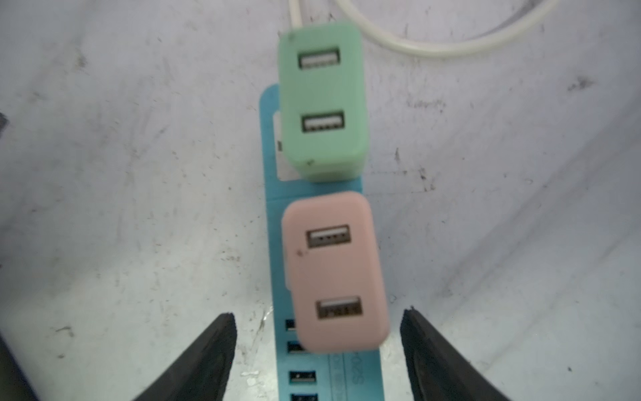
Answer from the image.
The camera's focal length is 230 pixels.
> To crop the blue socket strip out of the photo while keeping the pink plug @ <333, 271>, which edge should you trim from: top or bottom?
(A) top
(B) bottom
B
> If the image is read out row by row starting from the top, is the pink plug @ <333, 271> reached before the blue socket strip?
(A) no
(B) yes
B
